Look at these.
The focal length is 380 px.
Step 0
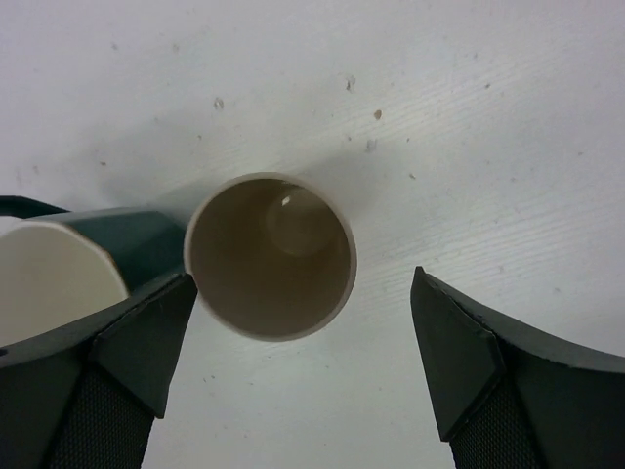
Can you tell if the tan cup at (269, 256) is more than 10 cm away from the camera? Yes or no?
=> Yes
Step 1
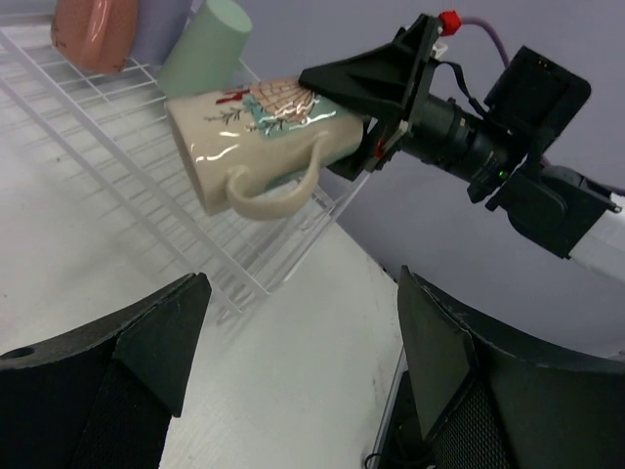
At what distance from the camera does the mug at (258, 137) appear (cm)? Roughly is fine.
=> 27 cm
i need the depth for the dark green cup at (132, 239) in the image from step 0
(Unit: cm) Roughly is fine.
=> 20 cm
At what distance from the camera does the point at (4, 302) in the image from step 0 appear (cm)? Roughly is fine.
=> 18 cm
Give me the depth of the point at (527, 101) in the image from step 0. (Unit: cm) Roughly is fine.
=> 24 cm
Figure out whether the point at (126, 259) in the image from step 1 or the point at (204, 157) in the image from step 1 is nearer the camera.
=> The point at (204, 157) in the image from step 1
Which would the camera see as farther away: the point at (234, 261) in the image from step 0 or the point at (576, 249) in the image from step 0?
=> The point at (576, 249) in the image from step 0
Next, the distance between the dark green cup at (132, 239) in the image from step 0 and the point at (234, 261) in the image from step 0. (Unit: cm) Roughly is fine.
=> 5 cm
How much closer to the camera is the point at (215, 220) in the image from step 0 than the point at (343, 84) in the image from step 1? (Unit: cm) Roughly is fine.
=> 10 cm
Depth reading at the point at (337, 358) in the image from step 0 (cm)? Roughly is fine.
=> 29 cm
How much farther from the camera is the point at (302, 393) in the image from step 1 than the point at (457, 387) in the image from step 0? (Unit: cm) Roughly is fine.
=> 36 cm
